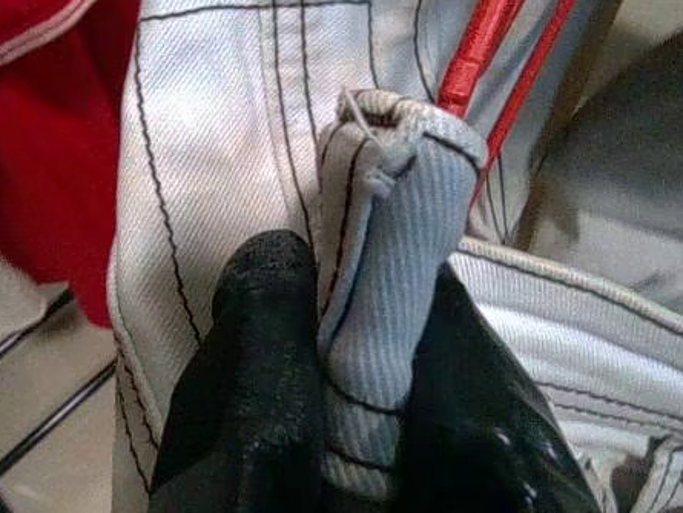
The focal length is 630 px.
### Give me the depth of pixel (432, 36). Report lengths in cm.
11.6 centimetres

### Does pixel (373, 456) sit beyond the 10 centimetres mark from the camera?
no

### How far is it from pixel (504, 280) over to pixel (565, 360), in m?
0.018 metres

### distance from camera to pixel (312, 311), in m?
0.068 metres

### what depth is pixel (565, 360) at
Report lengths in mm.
109 millimetres

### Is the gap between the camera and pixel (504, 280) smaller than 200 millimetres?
yes

